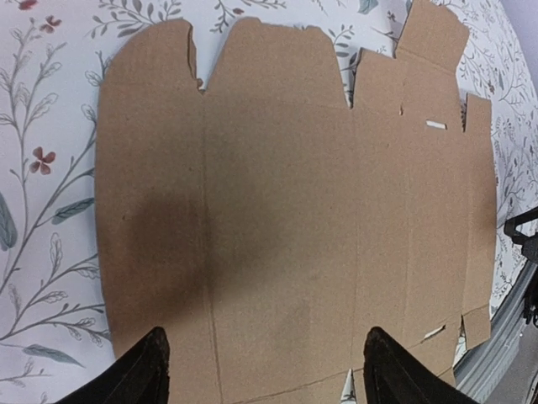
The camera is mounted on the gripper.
Suppose a check flags an error unless the red flower at (42, 163) sits left of the gripper from the camera's view. Would the check pass?
A. yes
B. no
Answer: A. yes
If this photo were mirrored left to right, would the red flower at (42, 163) end up on the right half?
A. yes
B. no
Answer: A. yes
